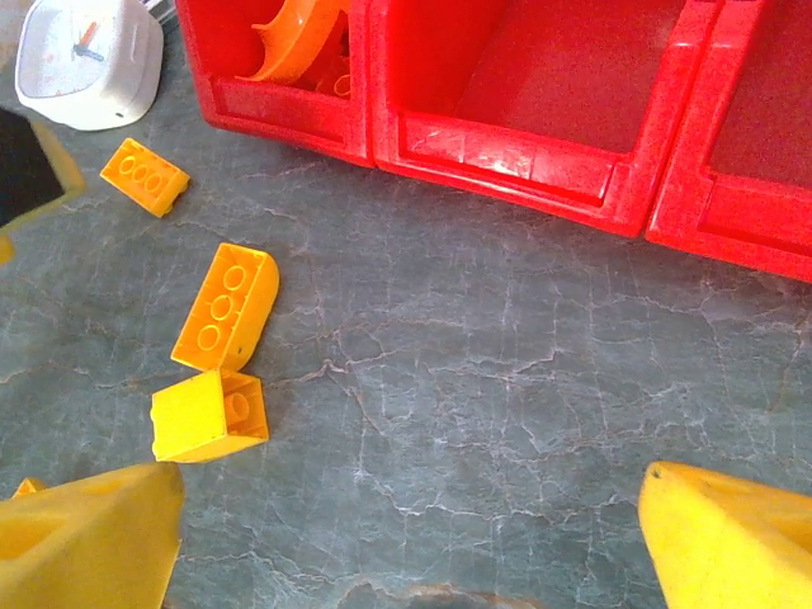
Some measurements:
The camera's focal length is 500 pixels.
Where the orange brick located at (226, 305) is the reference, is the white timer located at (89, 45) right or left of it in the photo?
left
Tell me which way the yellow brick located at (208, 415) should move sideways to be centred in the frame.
right
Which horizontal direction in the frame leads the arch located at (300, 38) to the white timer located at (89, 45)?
left
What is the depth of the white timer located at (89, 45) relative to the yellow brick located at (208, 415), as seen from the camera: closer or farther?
farther
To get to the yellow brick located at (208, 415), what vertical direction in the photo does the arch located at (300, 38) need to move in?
down
